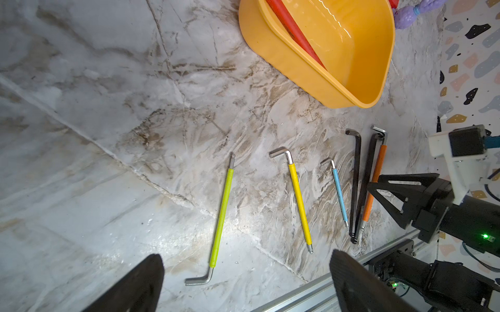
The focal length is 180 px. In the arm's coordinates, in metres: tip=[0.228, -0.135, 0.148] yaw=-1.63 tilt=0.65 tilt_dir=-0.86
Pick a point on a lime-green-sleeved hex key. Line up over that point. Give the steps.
Lime-green-sleeved hex key: at (197, 281)
Going straight down, the gripper lands at: (194, 202)
Offset right in the picture ≈ 0.003 m
Offset up in the picture ≈ -0.094 m
Picture right, in the arm's axes = (cos(yaw), sin(yaw)) = (cos(-1.63), sin(-1.63)) = (-0.059, -0.998)
Picture up, in the arm's axes = (-sin(yaw), cos(yaw)) = (0.998, -0.059)
Move = offset right × picture right + offset up × picture up = 0.003 × (-0.059, -0.998) + (-0.094) × (0.998, -0.059) = (-0.094, 0.003) m
New position = tip + move = (0.228, -0.135) + (-0.094, 0.003) = (0.134, -0.132) m
Length of the move = √((-0.094)² + 0.003²) = 0.094 m
Lined up before moving (within 0.02 m)? 0.094 ≥ 0.02, so no
